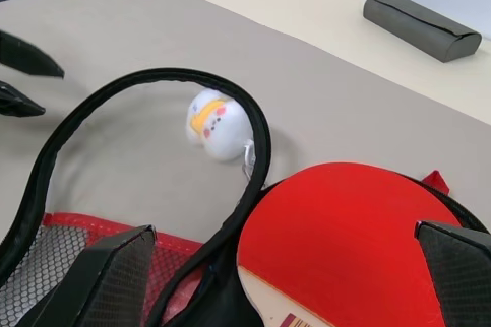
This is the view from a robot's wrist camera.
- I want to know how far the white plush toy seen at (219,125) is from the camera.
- Maybe 324 mm.
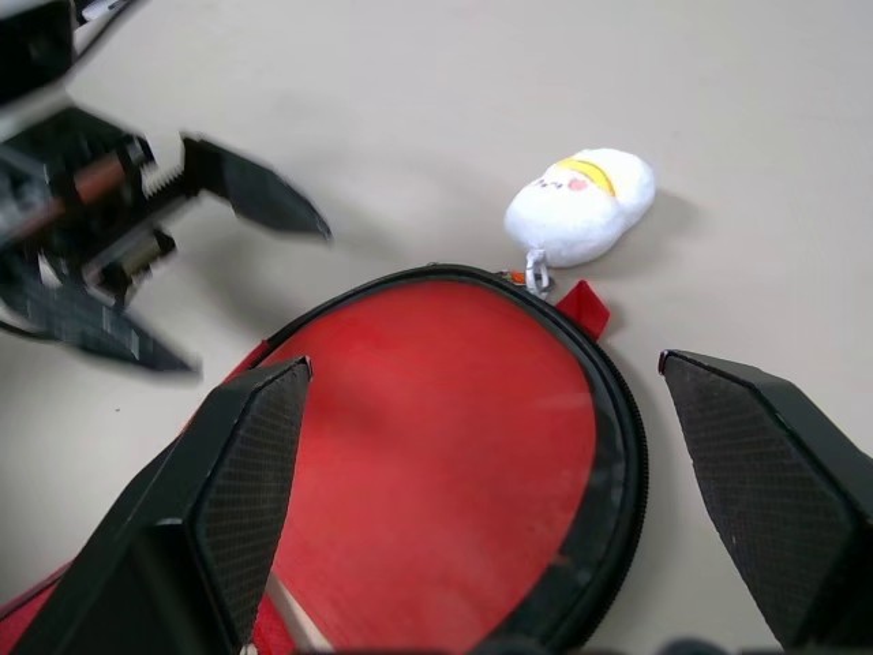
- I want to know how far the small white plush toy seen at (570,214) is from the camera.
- Maybe 238 mm.
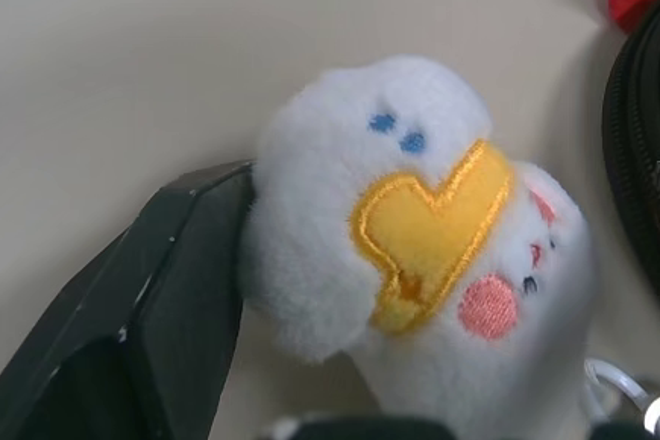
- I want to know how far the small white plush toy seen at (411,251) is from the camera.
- Maybe 91 mm.
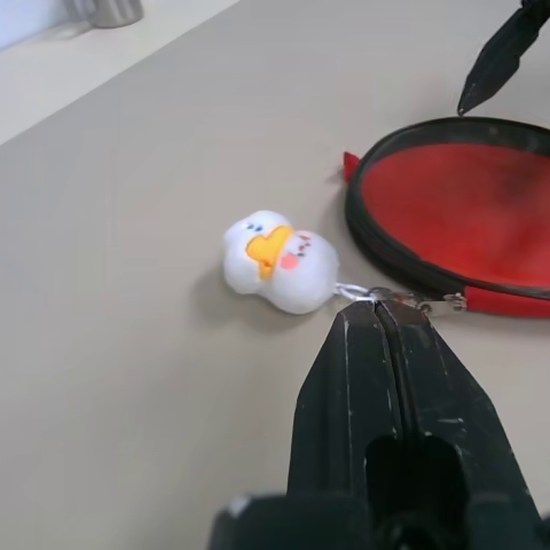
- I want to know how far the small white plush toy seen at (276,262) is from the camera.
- Maybe 233 mm.
